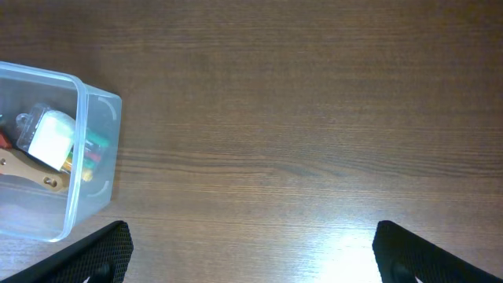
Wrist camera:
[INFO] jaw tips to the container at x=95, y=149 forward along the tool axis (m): 0.211
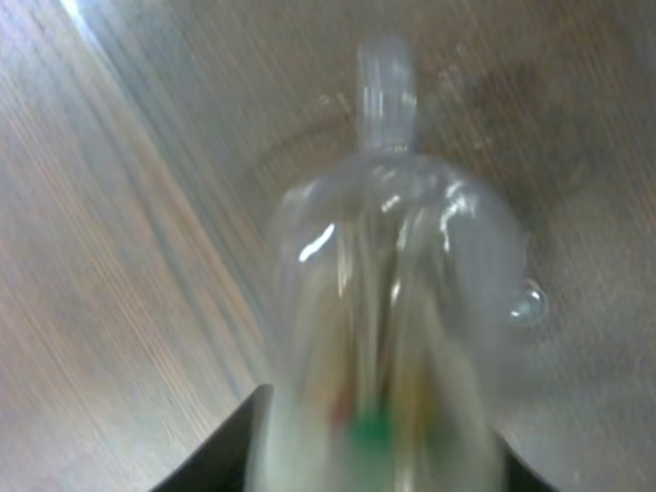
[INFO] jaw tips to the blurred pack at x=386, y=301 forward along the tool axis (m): 0.040
